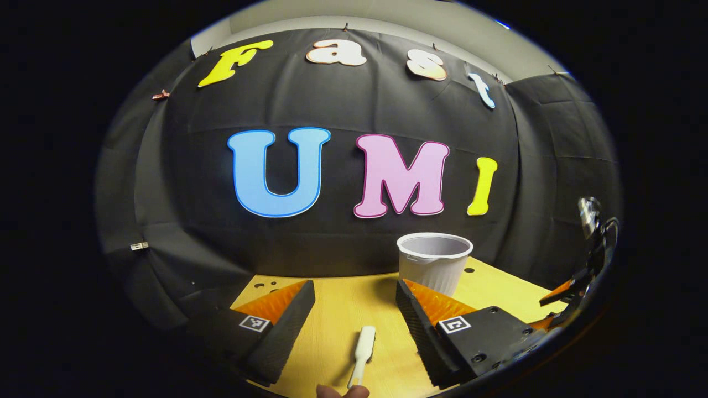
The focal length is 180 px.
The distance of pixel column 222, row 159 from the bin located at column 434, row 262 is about 0.724m.
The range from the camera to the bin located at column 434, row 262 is 0.380m.
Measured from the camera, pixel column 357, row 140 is 0.547m away.
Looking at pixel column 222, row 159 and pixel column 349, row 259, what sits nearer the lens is pixel column 222, row 159.
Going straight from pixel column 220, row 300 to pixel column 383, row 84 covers 1.131m.
